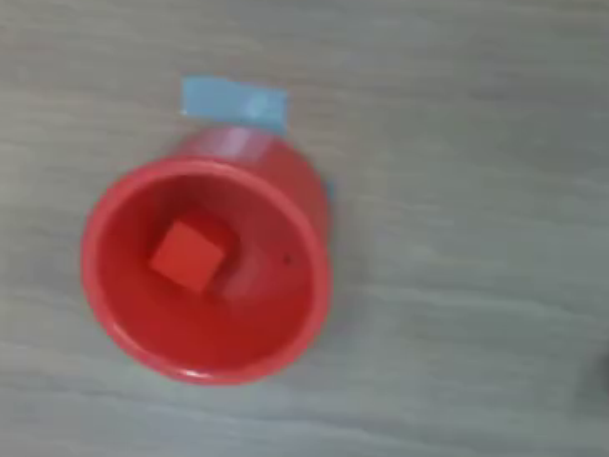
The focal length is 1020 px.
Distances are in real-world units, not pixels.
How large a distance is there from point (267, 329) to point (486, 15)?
6.06 inches

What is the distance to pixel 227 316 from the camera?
0.44 meters

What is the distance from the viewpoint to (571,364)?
464mm

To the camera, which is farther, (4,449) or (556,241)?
(4,449)

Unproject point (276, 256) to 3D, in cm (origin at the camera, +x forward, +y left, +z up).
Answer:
(45.2, 1.3, -1.2)

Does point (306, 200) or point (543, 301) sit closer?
point (306, 200)

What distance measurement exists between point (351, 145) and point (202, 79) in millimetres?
67

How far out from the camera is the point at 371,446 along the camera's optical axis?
0.50m

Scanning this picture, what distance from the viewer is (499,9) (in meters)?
0.41

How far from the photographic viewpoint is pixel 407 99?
42.5 centimetres

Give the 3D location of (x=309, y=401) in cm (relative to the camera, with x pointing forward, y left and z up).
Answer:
(49.0, -0.2, -8.4)

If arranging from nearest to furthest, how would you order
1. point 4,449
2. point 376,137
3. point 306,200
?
point 306,200 → point 376,137 → point 4,449

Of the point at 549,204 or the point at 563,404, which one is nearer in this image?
the point at 549,204

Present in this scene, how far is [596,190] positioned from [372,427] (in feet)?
0.52

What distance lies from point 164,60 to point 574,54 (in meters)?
0.17

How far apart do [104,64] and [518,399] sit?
0.786 feet

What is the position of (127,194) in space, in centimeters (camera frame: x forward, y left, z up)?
(37.8, 6.4, 1.2)

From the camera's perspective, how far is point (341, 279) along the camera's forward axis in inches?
18.19

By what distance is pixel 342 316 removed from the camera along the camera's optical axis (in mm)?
470

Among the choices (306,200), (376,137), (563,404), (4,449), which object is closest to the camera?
(306,200)

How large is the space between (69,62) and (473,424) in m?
0.25

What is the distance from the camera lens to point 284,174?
0.40 meters

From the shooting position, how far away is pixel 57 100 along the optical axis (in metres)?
0.45
